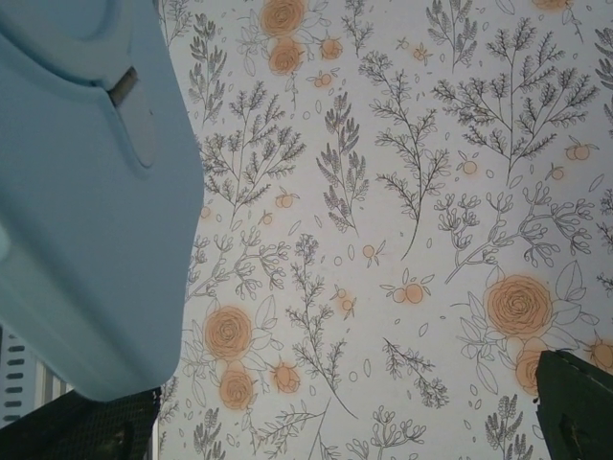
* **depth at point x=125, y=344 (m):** 0.063
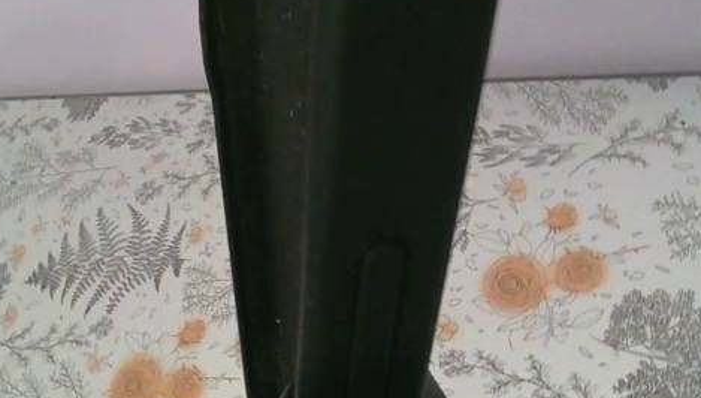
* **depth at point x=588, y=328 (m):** 0.386
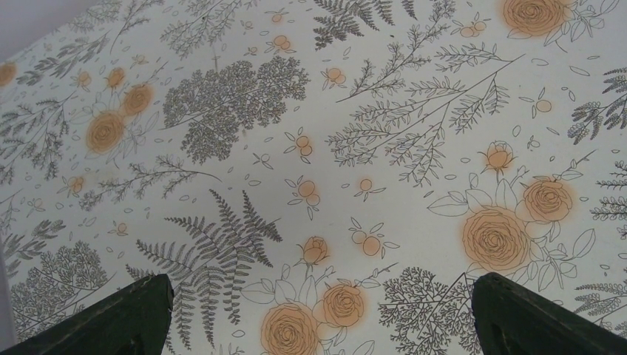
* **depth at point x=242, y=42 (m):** 0.281
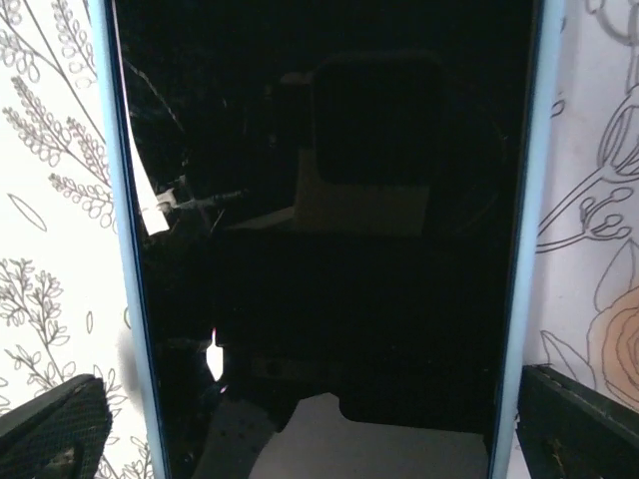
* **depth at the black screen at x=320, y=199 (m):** 0.084
